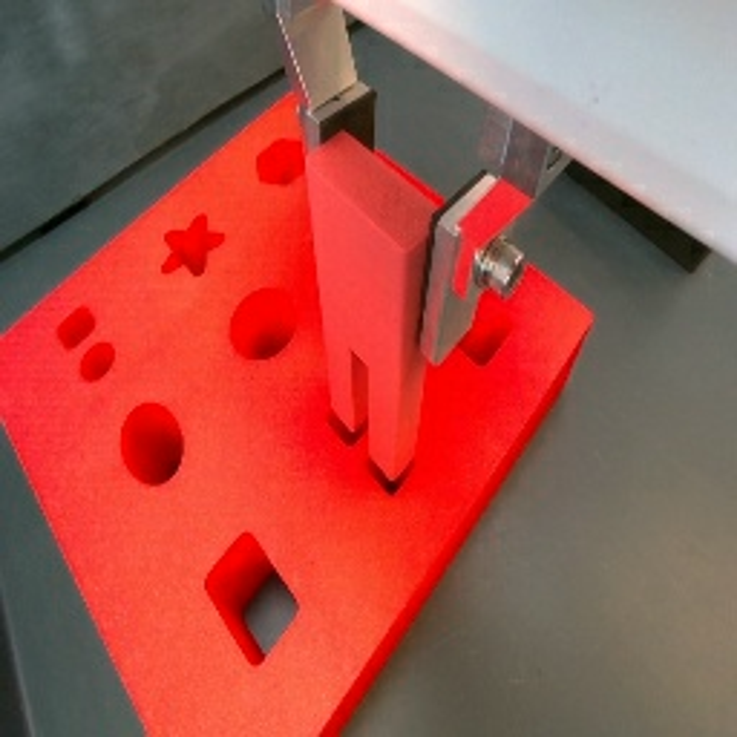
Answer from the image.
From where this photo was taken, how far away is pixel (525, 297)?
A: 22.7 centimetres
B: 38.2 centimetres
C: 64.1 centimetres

A: 22.7 centimetres

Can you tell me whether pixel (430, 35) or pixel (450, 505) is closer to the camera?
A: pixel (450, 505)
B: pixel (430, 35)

B: pixel (430, 35)

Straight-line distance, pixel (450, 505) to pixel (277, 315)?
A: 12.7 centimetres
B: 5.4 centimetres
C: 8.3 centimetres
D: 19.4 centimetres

A: 12.7 centimetres

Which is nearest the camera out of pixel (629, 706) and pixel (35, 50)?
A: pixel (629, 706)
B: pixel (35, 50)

A: pixel (629, 706)

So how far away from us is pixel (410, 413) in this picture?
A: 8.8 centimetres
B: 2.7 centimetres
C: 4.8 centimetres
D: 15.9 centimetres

D: 15.9 centimetres

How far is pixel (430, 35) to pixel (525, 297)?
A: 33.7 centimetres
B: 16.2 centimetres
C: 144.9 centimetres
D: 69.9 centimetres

B: 16.2 centimetres

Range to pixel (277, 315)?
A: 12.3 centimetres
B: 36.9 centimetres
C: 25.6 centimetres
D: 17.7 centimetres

C: 25.6 centimetres

